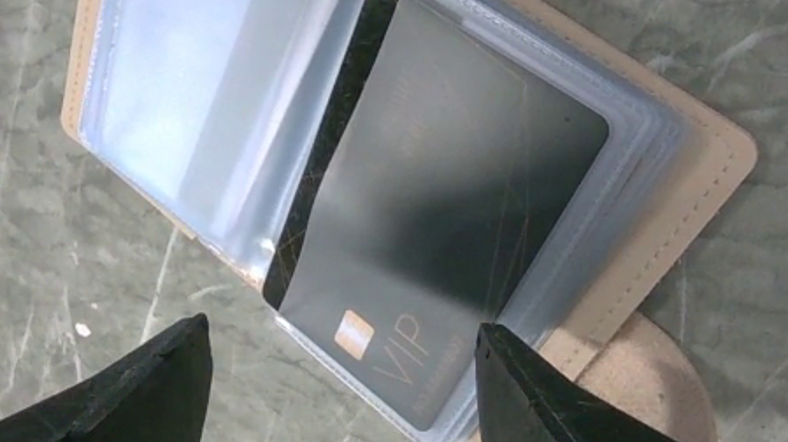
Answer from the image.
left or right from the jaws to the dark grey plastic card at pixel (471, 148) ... Right.
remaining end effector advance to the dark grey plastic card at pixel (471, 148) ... 2.4 centimeters.
